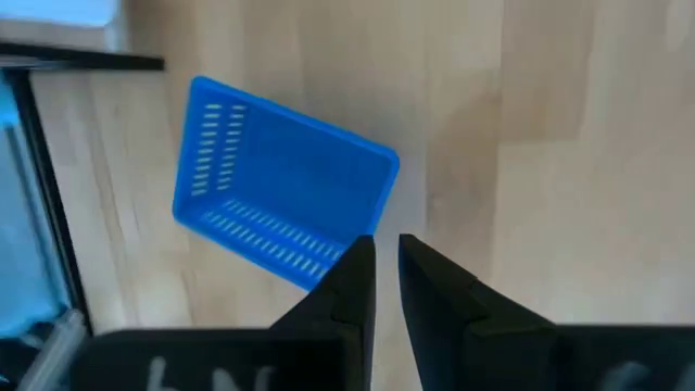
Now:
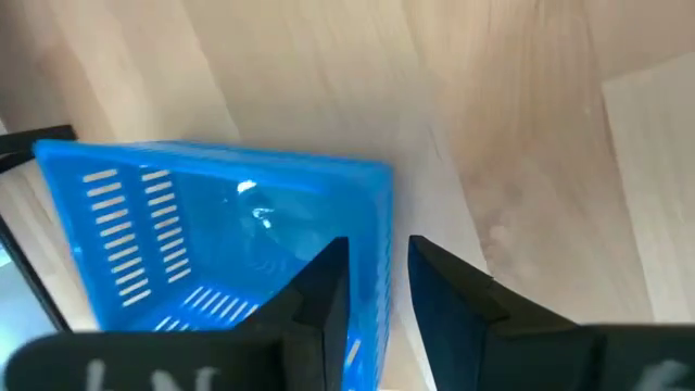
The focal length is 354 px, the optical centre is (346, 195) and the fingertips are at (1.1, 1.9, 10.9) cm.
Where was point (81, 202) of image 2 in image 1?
[200, 120]
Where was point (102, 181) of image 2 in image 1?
[213, 110]
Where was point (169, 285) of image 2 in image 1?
[217, 191]
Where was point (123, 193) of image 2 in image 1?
[217, 121]
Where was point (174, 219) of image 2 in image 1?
[235, 148]
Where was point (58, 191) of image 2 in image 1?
[194, 110]
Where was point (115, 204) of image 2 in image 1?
[212, 127]
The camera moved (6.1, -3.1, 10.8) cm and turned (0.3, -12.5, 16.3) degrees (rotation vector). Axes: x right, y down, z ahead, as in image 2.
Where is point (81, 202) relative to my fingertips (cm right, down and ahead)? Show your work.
In image 1: (200, 120)
Lens distortion: small
With the camera's turn undone = (200, 120) rotated by (-0.3, 12.5, -16.3) degrees = (270, 157)
Parallax in x = 270 − 81 = 189 px
Pixels from centre = 270 − 346 = -76 px
Depth = (focal length × move right − pixels from centre × move ahead) / parallax = (354 × 6.1 − (-76) × 10.8) / 189 = (2159.4 − (-820.8)) / 189 = 2980.2 / 189 = 15.8 cm
Right of the camera ≈ -12.0 cm
Down from the camera ≈ 0.3 cm
Offset = (right, down, depth) − fingertips = (-12.0, 0.3, 15.8) − (1.1, 1.9, 10.9) = (-13.1, -1.6, 4.9) cm
Between the fingers? no
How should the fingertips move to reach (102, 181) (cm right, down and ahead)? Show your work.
In image 1: (213, 110)
Lens distortion: small
With the camera's turn undone = (213, 110) rotated by (-0.3, 12.5, -16.3) degrees = (278, 145)
Parallax in x = 278 − 102 = 176 px
Pixels from centre = 278 − 346 = -68 px
Depth = (focal length × move right − pixels from centre × move ahead) / parallax = (354 × 6.1 − (-68) × 10.8) / 176 = (2159.4 − (-734.4)) / 176 = 2893.8 / 176 = 16.4 cm
Right of the camera ≈ -11.5 cm
Down from the camera ≈ -0.6 cm
Offset = (right, down, depth) − fingertips = (-11.5, -0.6, 16.4) − (1.1, 1.9, 10.9) = (-12.6, -2.5, 5.5) cm
Between the fingers? no
